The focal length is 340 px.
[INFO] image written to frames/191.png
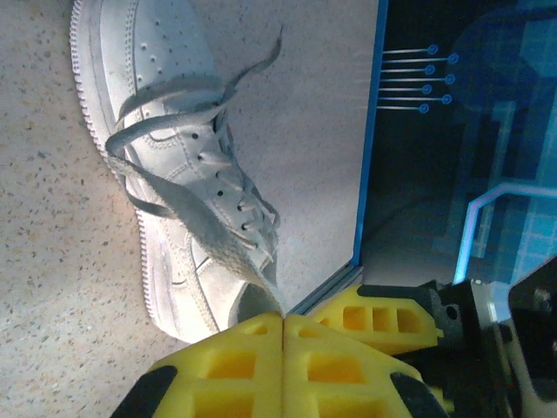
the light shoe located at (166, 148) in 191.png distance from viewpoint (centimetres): 20
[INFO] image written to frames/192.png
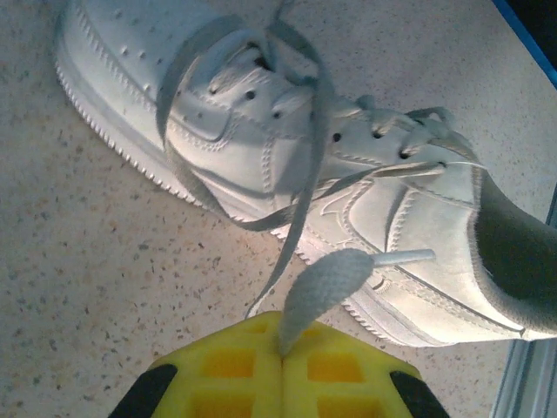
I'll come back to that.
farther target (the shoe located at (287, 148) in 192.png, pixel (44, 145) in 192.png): pixel (44, 145) in 192.png
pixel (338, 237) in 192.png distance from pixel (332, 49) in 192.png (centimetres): 20
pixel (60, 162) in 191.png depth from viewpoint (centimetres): 21
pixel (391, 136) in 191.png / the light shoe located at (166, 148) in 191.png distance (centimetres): 62
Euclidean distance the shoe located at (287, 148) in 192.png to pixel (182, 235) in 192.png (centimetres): 8
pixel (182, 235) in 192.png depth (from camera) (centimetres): 18
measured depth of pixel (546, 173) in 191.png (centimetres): 59
